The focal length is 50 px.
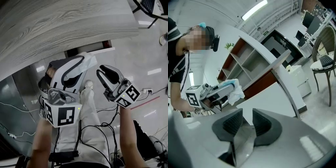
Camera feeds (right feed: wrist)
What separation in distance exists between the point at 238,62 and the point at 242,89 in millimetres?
480

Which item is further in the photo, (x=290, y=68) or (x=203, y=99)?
(x=290, y=68)

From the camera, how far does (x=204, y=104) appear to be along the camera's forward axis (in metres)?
0.12

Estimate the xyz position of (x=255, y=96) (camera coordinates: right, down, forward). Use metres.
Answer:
(0.013, 0.042, 0.166)

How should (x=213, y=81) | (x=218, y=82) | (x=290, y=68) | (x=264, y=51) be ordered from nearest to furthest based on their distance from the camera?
(x=264, y=51) < (x=290, y=68) < (x=218, y=82) < (x=213, y=81)

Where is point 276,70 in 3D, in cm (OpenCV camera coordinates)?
(28.4, -14.8, 52.2)

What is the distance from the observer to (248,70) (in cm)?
65.2

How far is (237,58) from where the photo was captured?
642 millimetres

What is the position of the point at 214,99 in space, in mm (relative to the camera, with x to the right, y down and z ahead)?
(-134, 54, 144)

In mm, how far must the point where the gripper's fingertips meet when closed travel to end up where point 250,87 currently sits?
134

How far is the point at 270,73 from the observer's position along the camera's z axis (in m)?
0.20

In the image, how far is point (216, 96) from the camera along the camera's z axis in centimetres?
13.9

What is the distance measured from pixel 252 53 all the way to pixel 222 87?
1.618 ft

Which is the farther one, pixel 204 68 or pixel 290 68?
pixel 204 68

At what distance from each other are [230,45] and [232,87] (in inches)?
29.40

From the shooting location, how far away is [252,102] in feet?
0.58

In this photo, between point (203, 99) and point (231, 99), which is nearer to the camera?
point (203, 99)

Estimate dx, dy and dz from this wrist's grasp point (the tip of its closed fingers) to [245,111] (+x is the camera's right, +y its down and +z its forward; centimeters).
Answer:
(-0.7, 6.5, 8.9)

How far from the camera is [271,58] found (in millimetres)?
521

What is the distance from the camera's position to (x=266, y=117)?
7.0 cm

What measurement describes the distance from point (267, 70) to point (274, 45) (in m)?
4.42

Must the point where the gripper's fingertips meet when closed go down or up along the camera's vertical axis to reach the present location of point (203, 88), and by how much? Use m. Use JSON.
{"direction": "up", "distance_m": 0.033}

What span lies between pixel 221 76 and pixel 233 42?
688 mm

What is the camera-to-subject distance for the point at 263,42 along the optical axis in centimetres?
287.3

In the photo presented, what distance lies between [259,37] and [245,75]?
3225 mm

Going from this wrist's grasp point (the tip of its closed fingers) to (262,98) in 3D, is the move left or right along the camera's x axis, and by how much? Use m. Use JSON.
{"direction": "right", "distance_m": 0.051}

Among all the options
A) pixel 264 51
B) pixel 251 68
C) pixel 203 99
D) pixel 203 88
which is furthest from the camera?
pixel 251 68
